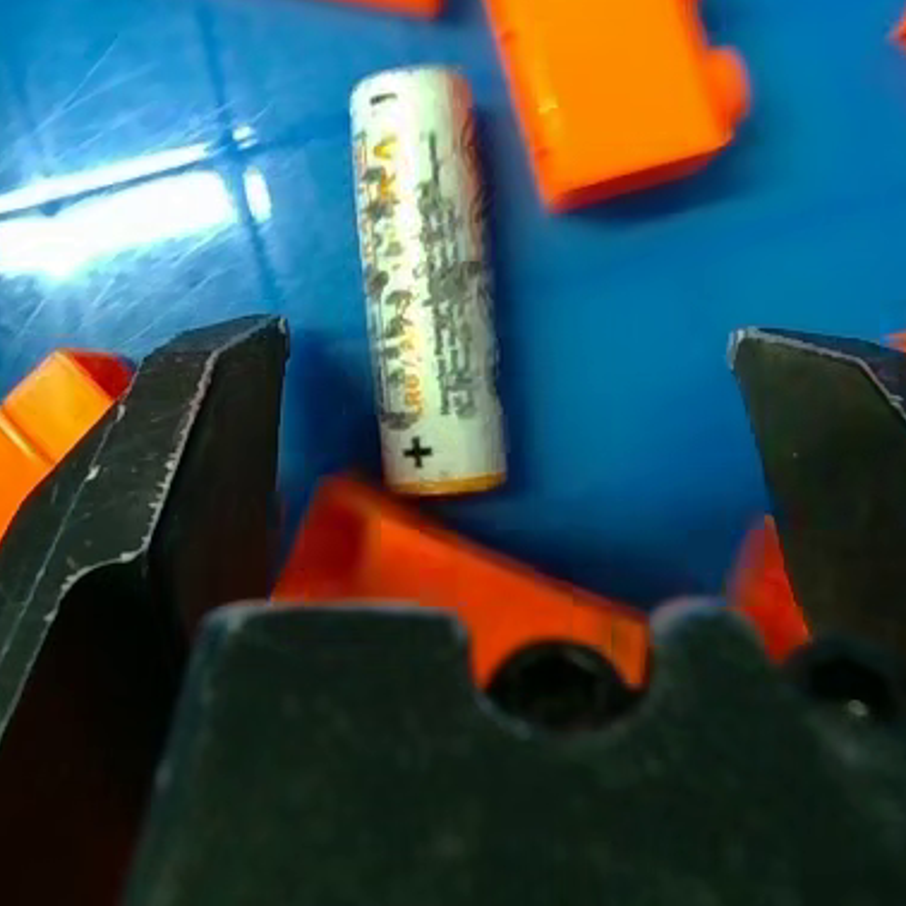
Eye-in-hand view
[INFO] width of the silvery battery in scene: 1.4 cm
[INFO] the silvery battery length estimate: 4.6 cm
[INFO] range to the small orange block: 9.9 cm
